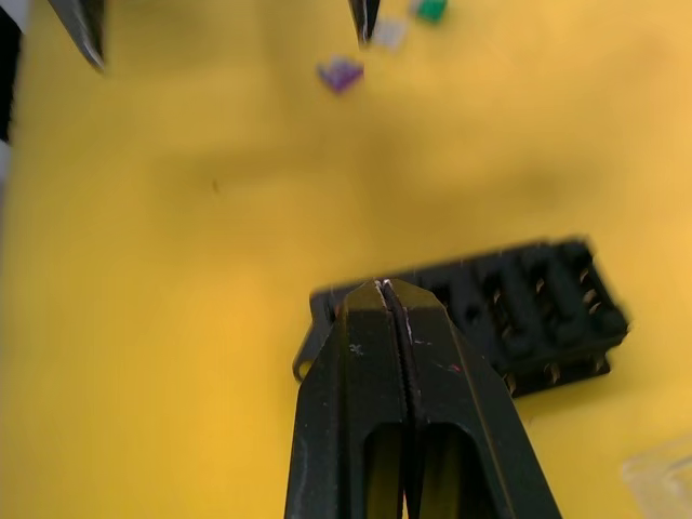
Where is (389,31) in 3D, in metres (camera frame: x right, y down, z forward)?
(0.022, -0.116, 0.219)

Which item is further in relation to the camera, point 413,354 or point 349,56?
point 349,56

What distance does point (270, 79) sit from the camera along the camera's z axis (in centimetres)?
20.2

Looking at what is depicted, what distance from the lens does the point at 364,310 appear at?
0.076 metres

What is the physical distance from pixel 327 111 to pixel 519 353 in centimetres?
13.3

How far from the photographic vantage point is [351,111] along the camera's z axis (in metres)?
0.196

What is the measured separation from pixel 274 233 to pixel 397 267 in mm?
49

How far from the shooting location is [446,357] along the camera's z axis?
0.067m

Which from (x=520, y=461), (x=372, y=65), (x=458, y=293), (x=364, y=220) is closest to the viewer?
(x=520, y=461)

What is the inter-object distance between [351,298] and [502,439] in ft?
0.115

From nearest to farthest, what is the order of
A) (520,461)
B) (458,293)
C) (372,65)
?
(520,461) → (458,293) → (372,65)

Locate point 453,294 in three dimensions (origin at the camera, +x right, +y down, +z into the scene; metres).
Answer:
(0.032, 0.011, 0.128)

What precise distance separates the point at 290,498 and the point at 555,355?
0.095m

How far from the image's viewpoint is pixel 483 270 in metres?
0.131

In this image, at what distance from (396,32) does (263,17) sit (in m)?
0.069

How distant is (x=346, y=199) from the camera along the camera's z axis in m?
0.175

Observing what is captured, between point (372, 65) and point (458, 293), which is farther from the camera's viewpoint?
point (372, 65)

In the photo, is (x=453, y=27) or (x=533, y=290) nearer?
(x=533, y=290)

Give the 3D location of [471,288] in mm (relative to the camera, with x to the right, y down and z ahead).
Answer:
(38, 10, 130)

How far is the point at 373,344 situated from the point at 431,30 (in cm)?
20.5

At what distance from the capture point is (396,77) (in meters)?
0.206

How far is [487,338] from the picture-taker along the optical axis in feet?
0.401

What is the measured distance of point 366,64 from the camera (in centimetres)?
20.8
